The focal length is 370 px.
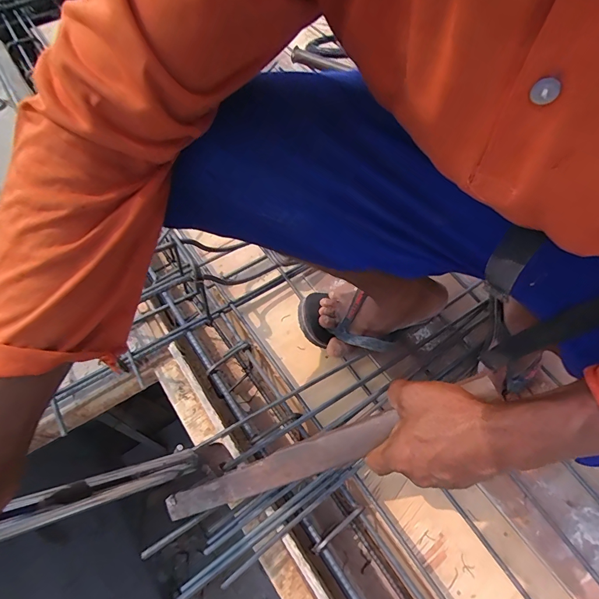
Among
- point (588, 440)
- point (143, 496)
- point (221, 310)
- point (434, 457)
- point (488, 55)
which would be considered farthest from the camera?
point (143, 496)

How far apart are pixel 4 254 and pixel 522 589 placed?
2.083 feet

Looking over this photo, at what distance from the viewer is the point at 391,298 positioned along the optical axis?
50.5 centimetres

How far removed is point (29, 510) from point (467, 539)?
48.8 cm

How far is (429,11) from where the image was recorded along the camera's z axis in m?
0.166

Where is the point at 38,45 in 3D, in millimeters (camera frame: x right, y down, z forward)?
(-687, -668, 966)

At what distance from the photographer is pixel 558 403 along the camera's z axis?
247mm

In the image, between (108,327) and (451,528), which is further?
(451,528)

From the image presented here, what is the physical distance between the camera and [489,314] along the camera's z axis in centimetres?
58.6

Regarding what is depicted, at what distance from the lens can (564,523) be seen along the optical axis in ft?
1.614

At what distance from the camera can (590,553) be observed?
0.476 m

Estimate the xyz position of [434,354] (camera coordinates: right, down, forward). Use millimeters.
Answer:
(205, 84, 560)

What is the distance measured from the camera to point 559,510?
499mm

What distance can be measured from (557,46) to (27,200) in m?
0.265

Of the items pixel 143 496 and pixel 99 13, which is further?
pixel 143 496

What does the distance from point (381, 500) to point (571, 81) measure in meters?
0.494

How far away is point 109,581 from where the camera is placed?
175.9 cm

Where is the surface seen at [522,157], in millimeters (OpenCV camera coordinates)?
(113, -72, 186)

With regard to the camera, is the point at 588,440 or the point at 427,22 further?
the point at 588,440

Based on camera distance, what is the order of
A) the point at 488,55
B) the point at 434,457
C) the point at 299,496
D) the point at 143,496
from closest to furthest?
the point at 488,55, the point at 434,457, the point at 299,496, the point at 143,496

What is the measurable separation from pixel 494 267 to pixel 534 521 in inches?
16.80

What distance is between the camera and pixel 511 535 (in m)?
0.481

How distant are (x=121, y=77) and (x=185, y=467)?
1.229 feet
